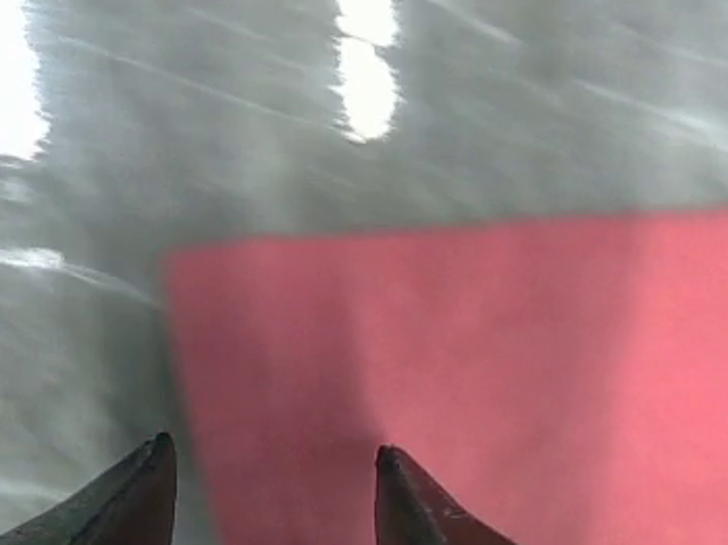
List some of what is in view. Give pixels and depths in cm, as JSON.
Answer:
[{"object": "red cloth", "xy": [579, 402], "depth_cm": 16.3}]

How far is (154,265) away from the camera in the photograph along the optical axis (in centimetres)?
14.2

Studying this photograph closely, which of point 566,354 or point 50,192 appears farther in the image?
point 566,354

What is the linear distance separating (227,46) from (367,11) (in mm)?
23

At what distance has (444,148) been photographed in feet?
0.480

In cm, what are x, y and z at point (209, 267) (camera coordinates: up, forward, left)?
(0.1, 14.4, 2.8)

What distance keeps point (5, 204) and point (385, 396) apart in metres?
0.076

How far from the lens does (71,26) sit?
0.131 m

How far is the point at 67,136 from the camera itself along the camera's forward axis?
5.29 inches

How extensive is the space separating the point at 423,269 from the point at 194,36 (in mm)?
56

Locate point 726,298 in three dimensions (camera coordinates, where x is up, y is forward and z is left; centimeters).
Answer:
(-0.5, 16.3, -7.0)

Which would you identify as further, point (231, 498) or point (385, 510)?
point (231, 498)

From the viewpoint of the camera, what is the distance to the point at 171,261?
14.2cm

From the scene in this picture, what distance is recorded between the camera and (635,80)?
0.491 ft

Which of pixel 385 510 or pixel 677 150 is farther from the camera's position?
pixel 677 150

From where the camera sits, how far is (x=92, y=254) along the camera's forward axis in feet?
0.458

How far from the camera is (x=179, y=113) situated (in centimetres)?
13.7

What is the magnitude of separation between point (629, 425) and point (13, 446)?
0.121m
